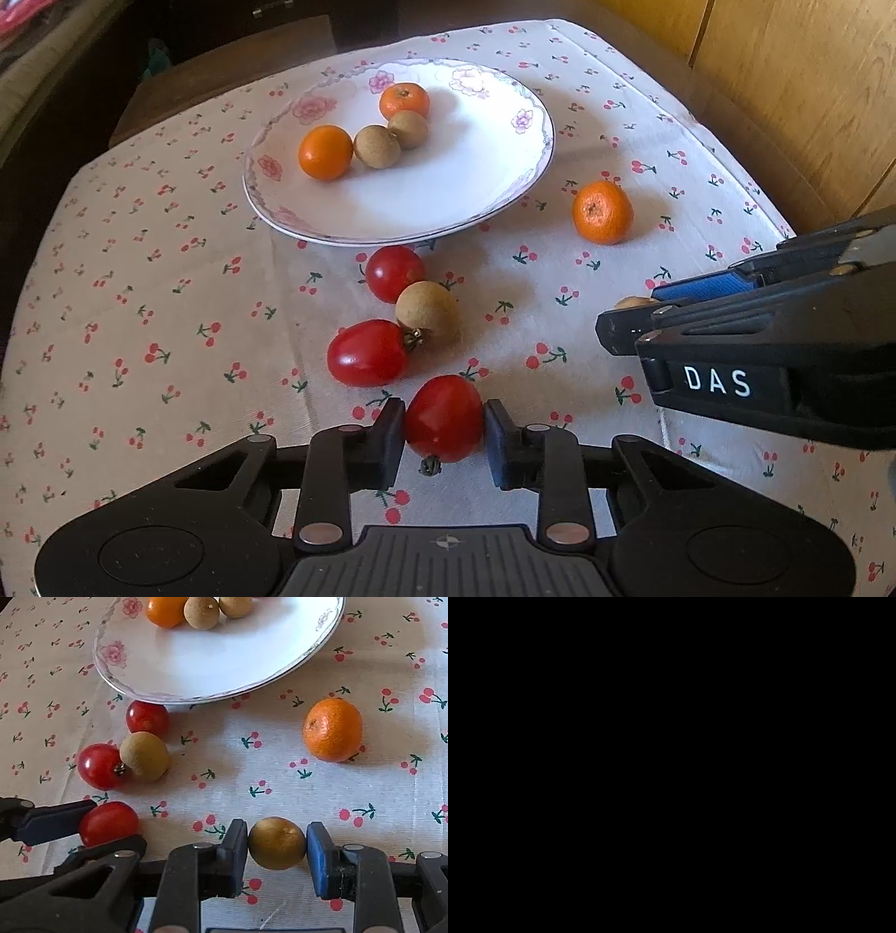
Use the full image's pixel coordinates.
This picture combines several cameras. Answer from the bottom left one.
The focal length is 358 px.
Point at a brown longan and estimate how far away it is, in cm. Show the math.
Pixel: (276, 843)
Edges: (276, 817), (276, 870)
Apparent span = 870 - 817 = 53 px
Actual span ≈ 2.1 cm
Distance = focal length · actual span / apparent span = 358 · 2.1 / 53 = 14.2 cm
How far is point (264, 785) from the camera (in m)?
0.203
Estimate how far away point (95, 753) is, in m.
0.200
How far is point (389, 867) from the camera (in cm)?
8.5
